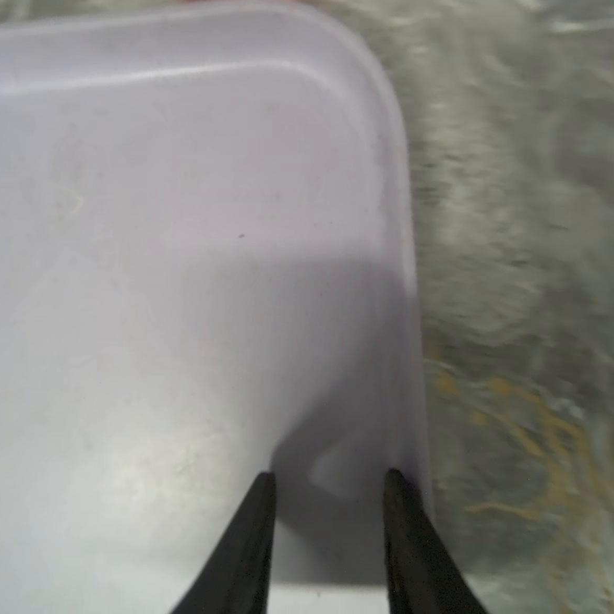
For the TCP to aim directly at the tray near (133, 280), the required in-plane correction is 0.056 m left and 0.048 m up.
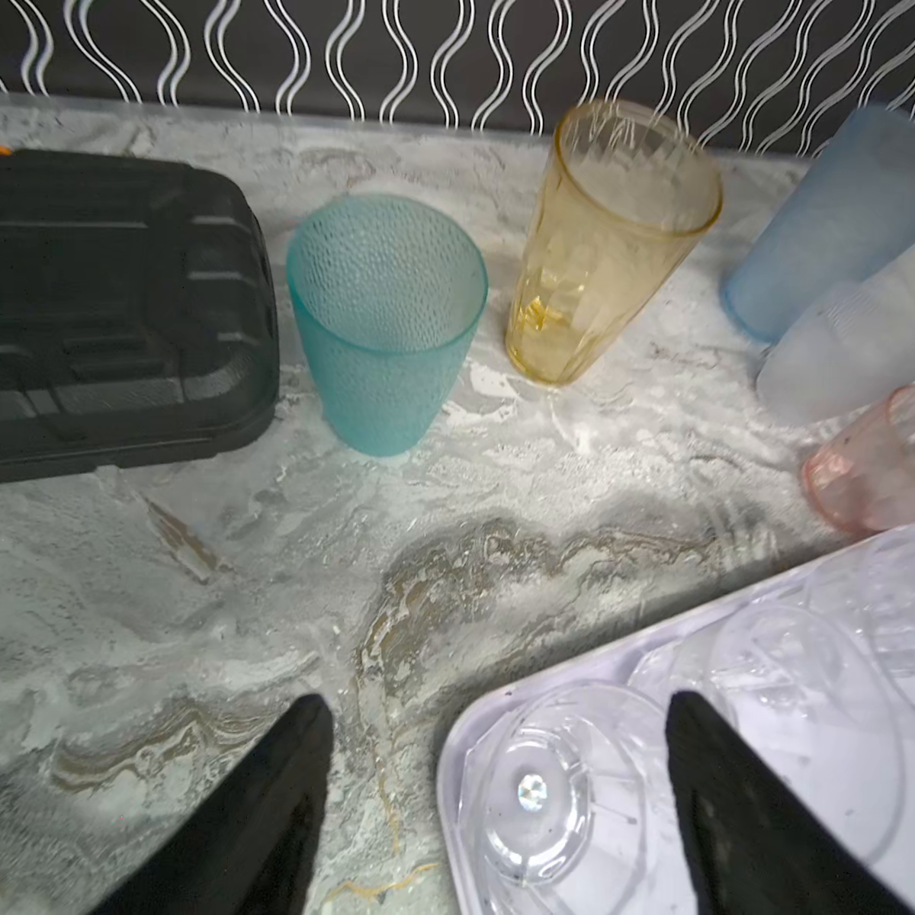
For the TCP to aim directly at the black case near (29, 306), the required in-plane correction is 0.196 m left and 0.036 m up.
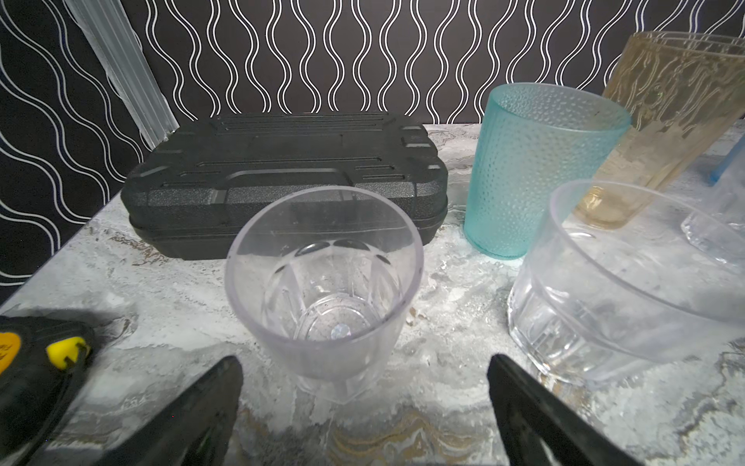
For the TCP to aim directly at the teal tumbler near (552, 130), the required in-plane correction is 0.101 m right and 0.065 m up.
